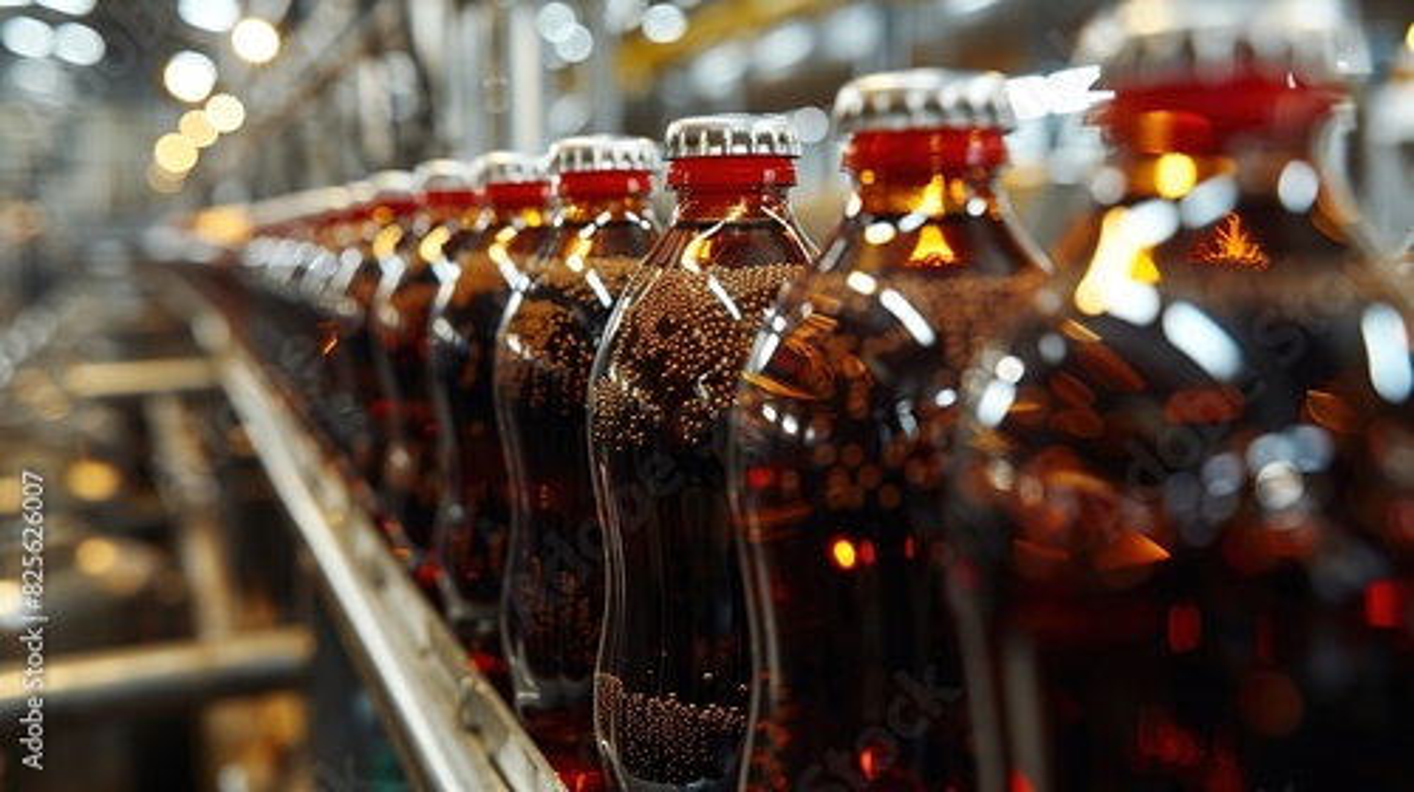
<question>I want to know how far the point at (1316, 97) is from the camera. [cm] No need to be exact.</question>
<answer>35 cm</answer>
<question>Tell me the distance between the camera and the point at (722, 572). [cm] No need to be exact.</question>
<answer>50 cm</answer>
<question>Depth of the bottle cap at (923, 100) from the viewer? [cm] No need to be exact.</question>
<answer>42 cm</answer>
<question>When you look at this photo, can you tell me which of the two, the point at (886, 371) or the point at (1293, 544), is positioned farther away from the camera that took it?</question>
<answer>The point at (886, 371)</answer>
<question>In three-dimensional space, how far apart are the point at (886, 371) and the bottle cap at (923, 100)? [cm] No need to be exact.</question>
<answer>5 cm</answer>
